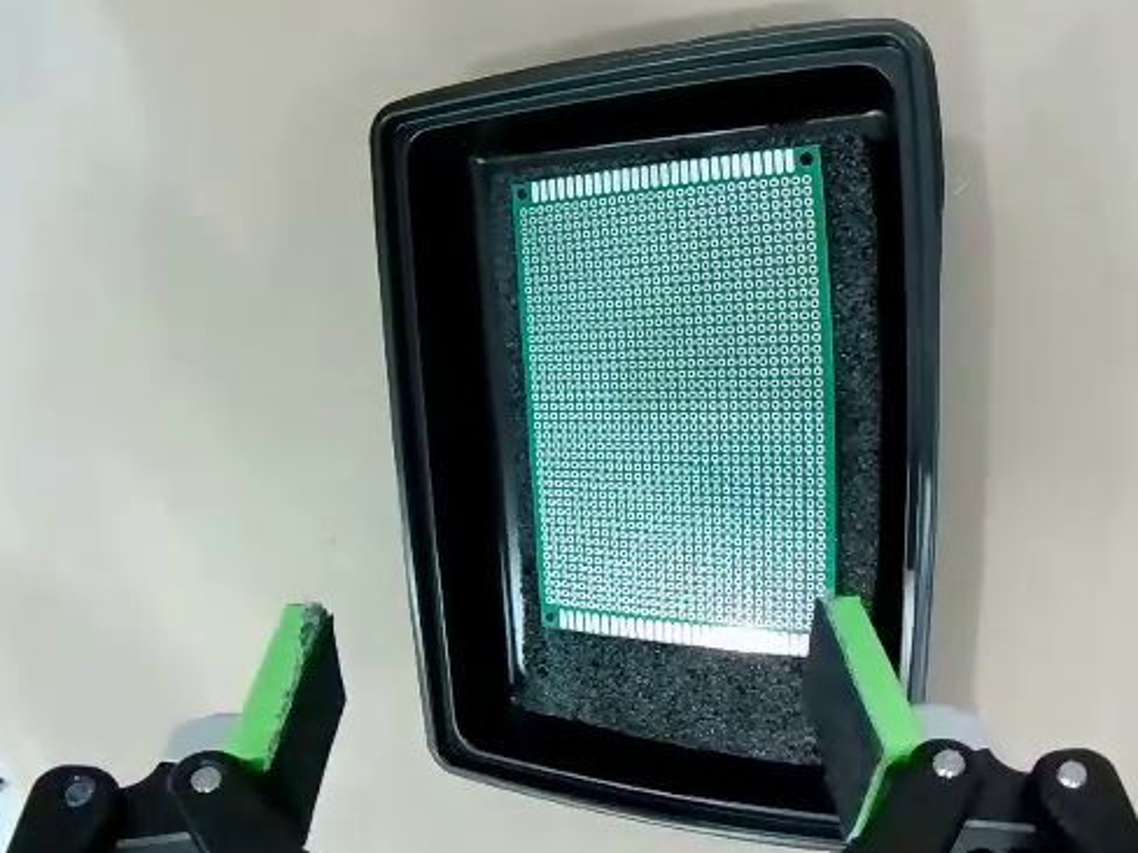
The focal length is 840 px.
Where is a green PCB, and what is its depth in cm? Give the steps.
Location: (672, 273)
Edge pixels: (666, 162), (695, 644)
Size in pixels = √((695 - 666)² + (644 - 162)²) = 483 px
Actual size ≈ 12.1 cm
Depth = focal length · actual size / size in pixels = 840 · 12.1 / 483 = 21.0 cm
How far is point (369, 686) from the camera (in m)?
0.286
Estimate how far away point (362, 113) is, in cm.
25.4
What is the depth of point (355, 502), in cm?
27.6
